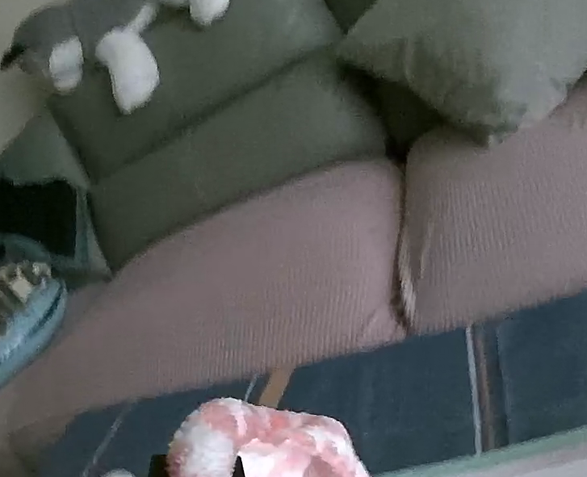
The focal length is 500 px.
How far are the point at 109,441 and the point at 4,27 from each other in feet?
4.092

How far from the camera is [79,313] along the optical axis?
1.052 m

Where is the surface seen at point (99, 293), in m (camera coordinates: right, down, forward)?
(-0.443, 0.120, 1.075)

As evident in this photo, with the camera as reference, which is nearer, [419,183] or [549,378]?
[549,378]

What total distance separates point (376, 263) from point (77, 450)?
18.17 inches

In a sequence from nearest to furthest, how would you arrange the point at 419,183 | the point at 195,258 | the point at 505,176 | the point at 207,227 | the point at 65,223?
the point at 505,176 → the point at 419,183 → the point at 195,258 → the point at 207,227 → the point at 65,223

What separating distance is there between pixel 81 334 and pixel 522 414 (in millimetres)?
831

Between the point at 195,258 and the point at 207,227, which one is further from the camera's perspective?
the point at 207,227

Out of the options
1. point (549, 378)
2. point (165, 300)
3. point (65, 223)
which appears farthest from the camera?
point (65, 223)

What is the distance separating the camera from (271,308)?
644mm

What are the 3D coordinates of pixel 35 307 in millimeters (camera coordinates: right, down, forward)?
(-579, 143, 1002)

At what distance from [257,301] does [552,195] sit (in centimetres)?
41.1

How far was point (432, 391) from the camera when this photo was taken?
38.6 cm

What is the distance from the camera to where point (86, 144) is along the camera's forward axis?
123.8 cm

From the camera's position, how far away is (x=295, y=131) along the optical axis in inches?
39.15

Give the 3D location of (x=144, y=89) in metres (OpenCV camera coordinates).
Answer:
(-0.322, -0.350, 1.068)

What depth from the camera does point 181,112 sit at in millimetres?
1094

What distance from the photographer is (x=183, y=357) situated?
0.648 m

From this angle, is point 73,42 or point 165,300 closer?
point 165,300

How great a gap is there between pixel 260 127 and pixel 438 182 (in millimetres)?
448

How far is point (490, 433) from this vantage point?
323mm

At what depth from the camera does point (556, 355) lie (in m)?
0.351

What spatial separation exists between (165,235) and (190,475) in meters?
1.080
